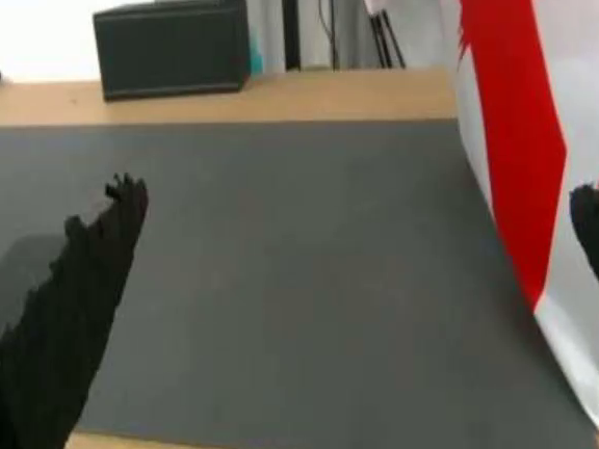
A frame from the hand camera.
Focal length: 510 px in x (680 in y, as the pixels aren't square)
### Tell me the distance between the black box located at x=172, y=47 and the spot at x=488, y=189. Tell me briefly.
Straight line: 564 mm.

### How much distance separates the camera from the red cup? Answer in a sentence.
I can't tell, because I don't see any red cup.

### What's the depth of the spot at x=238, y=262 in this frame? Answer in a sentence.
It's 346 mm away.

